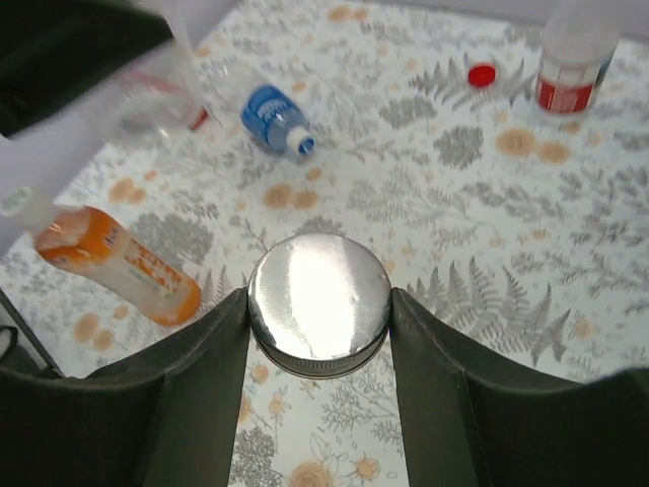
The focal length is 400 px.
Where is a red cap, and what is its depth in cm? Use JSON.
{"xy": [483, 73], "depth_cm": 49.1}
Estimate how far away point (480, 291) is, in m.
0.383
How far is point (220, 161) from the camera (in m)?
0.577
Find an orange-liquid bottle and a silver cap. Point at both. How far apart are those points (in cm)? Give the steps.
Orange-liquid bottle: pixel (82, 240), depth ≈ 32.7 cm
Silver cap: pixel (318, 288), depth ≈ 14.1 cm
Difference in the image plane ≈ 19.9 cm
Depth difference = 32.7 − 14.1 = 18.6 cm
Total distance = √(difference in the image plane² + depth difference²) = √(19.9² + 18.6²) = 27.2 cm
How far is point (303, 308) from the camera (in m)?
0.136
